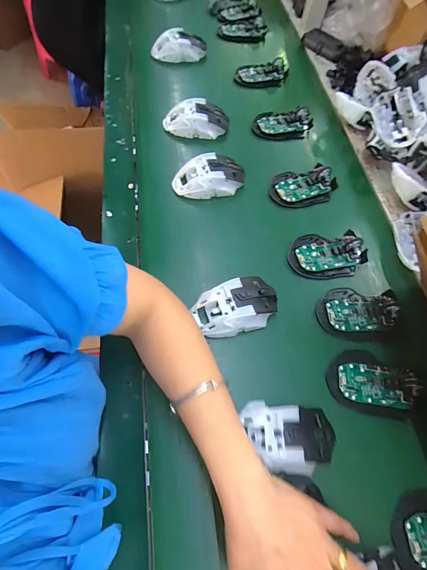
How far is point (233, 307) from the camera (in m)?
0.377
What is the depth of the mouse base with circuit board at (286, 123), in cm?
57.7
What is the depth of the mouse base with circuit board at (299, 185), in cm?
50.8
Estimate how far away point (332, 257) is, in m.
0.440
